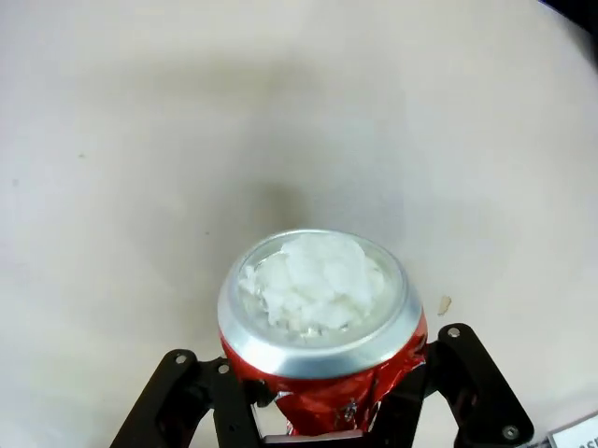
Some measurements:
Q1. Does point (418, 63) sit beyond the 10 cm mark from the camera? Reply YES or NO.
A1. YES

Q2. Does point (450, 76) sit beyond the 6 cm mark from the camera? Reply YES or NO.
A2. YES

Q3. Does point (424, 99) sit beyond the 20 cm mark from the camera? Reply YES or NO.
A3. NO

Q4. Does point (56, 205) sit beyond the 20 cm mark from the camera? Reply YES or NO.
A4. NO

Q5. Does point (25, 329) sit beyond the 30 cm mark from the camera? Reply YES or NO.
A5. NO

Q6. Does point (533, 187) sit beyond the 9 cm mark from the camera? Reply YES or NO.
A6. YES

